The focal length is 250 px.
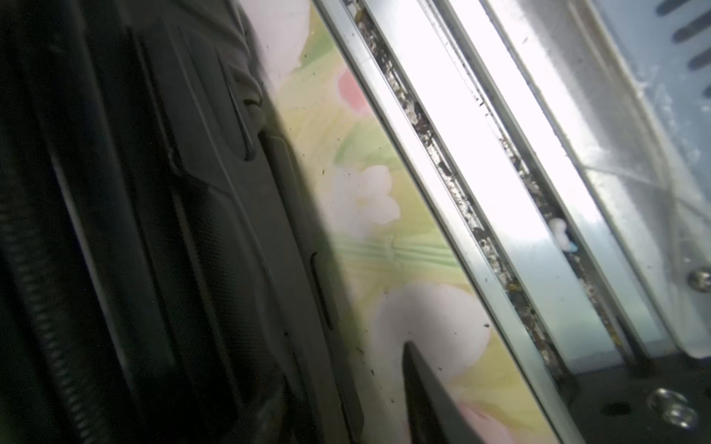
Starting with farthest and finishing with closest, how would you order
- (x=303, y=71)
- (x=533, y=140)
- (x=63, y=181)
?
(x=303, y=71)
(x=533, y=140)
(x=63, y=181)

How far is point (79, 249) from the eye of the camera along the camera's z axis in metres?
0.071

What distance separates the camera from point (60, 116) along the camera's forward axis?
0.230 ft

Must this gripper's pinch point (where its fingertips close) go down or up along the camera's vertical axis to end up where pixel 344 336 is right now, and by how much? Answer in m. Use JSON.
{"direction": "down", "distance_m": 0.025}

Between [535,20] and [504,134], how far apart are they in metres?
0.043

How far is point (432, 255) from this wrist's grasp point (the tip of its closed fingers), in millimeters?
69

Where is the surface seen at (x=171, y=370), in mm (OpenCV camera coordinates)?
(-57, 45, 78)

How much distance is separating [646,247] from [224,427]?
0.177 metres

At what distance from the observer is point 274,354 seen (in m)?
0.080

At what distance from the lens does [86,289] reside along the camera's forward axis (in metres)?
0.070

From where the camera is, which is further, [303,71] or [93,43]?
[303,71]

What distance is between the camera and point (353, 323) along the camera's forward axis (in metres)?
0.163

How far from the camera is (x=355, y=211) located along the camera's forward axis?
0.486 feet

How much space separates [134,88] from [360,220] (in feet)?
0.360

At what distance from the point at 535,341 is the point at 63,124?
0.205 meters

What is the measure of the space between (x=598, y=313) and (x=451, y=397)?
87mm

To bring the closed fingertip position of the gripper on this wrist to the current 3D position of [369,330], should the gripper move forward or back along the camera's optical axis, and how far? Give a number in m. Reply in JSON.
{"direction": "forward", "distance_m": 0.064}

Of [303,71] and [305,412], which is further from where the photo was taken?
[303,71]

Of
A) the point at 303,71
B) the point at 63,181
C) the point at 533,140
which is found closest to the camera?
the point at 63,181

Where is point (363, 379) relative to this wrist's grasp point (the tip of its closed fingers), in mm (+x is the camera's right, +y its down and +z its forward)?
(7, 52, 72)

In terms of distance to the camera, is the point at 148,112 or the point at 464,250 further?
the point at 464,250

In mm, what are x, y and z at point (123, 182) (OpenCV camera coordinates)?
(-69, -10, 75)

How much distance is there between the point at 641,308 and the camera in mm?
110

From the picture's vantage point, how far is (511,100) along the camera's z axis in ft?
0.368

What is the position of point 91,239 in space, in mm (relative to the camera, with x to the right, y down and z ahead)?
(-76, 6, 72)

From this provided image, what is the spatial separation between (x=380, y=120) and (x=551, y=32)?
7.8 cm

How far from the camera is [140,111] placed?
83 mm
